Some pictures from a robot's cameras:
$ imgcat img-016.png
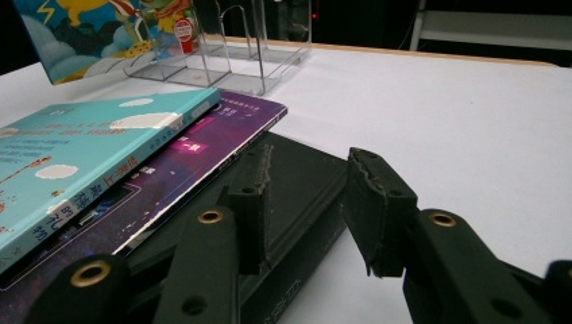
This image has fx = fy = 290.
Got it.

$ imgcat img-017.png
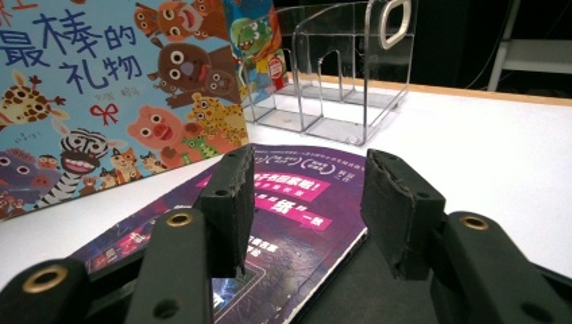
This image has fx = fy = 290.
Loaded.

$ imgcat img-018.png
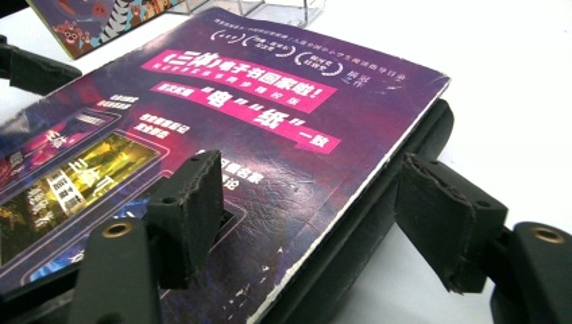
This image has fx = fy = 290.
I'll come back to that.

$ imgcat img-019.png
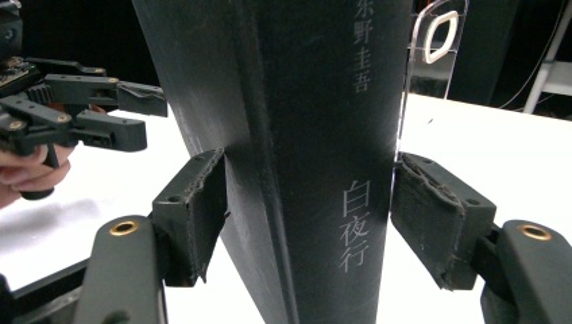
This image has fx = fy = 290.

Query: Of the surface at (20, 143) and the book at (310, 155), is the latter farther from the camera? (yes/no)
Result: no
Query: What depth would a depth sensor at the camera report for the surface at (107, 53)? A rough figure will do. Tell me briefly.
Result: The camera is 99 centimetres from the surface at (107, 53).
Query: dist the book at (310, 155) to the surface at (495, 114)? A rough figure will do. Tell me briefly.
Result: roughly 42 centimetres
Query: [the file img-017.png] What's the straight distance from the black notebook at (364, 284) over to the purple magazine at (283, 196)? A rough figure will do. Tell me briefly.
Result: Close to 8 centimetres.
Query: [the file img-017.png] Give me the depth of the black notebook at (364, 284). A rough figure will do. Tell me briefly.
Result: I'd estimate 15 centimetres.
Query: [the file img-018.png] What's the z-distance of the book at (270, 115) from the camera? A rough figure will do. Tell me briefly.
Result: Roughly 13 centimetres from the viewpoint.
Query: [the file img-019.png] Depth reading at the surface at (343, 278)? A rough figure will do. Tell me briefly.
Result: The depth is 9 centimetres.
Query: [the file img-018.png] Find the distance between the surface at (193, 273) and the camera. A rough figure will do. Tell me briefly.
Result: It's roughly 7 centimetres from the lens.
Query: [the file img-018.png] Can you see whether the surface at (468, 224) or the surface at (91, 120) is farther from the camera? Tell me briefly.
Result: The surface at (91, 120) sits farther back.
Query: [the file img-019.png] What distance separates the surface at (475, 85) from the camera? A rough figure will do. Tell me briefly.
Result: I'd say 146 centimetres.
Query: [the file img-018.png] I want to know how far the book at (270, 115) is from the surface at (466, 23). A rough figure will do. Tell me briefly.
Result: It's about 25 centimetres.
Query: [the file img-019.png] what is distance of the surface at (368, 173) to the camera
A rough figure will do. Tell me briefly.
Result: Depth: 8 centimetres.
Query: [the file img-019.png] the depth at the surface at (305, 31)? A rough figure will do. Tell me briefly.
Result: That's 6 centimetres.
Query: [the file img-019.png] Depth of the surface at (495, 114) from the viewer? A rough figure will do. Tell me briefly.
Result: 39 centimetres from the camera.
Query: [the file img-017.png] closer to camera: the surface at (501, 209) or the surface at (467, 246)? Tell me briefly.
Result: The surface at (467, 246) is the nearer one.
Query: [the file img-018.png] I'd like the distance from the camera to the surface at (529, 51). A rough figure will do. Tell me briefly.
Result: Approximately 23 centimetres.
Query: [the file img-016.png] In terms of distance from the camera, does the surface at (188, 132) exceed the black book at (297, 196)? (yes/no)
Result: yes
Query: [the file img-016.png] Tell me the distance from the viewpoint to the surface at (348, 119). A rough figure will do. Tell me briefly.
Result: Its depth is about 30 centimetres.
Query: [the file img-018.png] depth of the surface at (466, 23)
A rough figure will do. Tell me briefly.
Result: Somewhere near 27 centimetres.
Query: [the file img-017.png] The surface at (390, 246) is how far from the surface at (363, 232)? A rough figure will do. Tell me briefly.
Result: Roughly 8 centimetres.
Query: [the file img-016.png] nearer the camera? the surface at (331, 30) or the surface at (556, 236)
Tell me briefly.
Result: The surface at (556, 236) is the nearer one.
